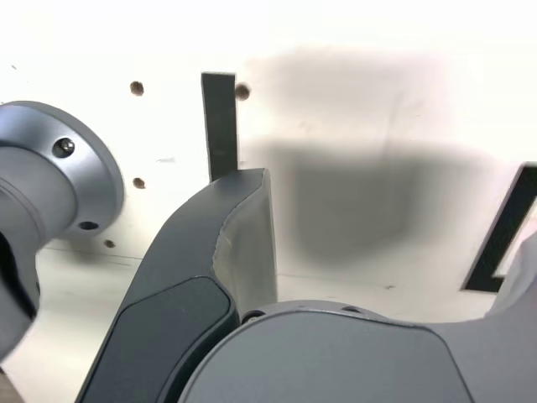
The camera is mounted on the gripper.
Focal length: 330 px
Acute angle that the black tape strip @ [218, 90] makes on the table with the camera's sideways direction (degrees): 89°
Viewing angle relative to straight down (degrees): 32°
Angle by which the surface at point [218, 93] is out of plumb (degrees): 90°
